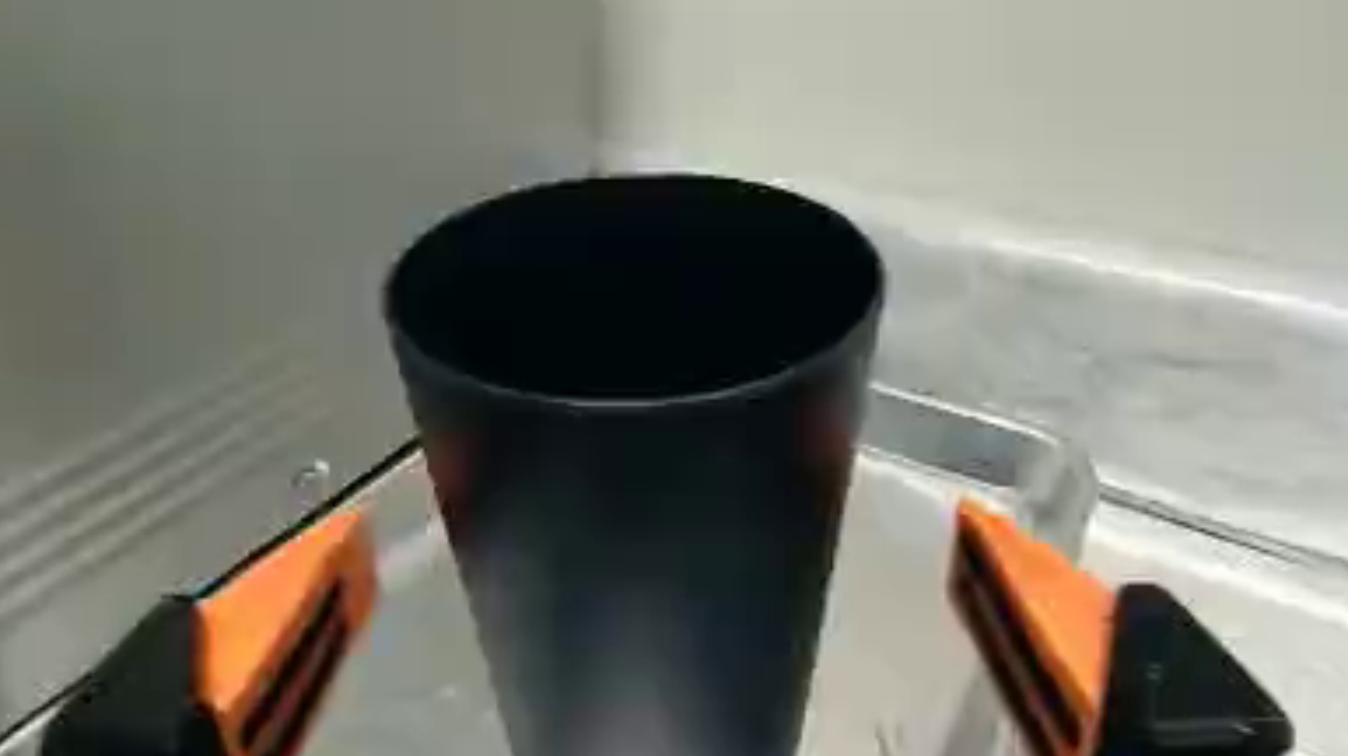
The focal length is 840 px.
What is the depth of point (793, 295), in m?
0.17
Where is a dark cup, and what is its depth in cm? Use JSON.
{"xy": [635, 355], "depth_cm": 19.8}
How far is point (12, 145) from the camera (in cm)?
19.1
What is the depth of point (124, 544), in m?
0.24
